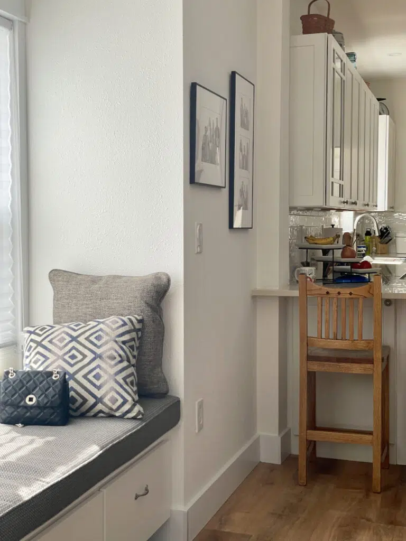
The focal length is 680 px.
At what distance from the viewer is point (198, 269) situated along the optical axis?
267 cm

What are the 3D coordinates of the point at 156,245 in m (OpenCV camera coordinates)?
(-0.18, -0.09, 2.56)

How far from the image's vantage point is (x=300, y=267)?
14.2 ft

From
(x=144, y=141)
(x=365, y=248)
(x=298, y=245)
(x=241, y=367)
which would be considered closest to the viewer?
(x=144, y=141)

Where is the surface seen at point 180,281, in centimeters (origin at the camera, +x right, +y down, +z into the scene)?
(-9, 4, 253)

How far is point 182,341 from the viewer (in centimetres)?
254

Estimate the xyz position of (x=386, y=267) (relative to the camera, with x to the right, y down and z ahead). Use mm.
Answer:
(1541, -29, 5684)

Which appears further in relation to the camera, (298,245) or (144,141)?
(298,245)

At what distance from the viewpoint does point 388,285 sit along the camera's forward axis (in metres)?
3.78

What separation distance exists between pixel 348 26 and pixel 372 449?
3.51m

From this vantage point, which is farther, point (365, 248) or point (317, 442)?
point (365, 248)

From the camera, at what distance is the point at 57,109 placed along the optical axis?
272 centimetres

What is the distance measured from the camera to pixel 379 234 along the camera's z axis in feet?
24.4

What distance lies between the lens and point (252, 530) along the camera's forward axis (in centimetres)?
268

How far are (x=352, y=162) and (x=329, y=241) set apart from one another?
0.83 m

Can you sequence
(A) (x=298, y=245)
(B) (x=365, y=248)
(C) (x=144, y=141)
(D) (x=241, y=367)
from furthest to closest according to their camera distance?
(B) (x=365, y=248) → (A) (x=298, y=245) → (D) (x=241, y=367) → (C) (x=144, y=141)

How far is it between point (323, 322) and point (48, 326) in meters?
1.68

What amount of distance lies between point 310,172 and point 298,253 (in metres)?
0.78

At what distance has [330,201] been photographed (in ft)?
12.9

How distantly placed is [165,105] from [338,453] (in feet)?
6.79

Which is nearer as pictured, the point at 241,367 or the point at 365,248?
the point at 241,367

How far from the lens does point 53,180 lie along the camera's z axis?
2.74m

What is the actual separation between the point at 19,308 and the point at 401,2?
3671 mm
